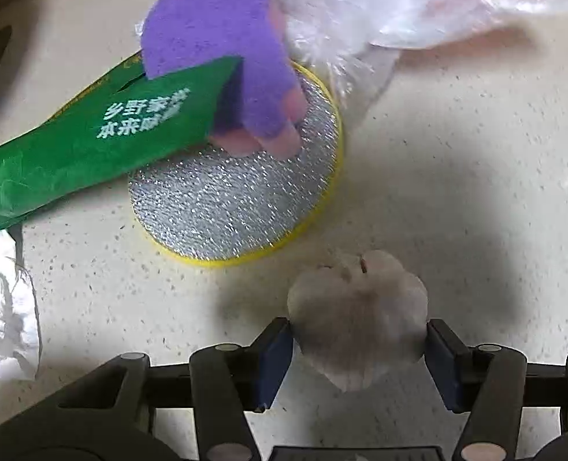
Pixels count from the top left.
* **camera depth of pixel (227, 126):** 0.172 metres
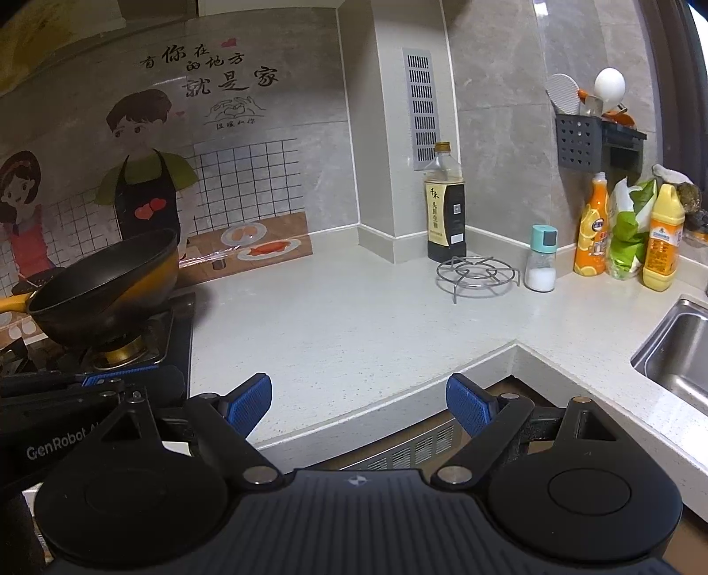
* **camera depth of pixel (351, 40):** 0.623 metres
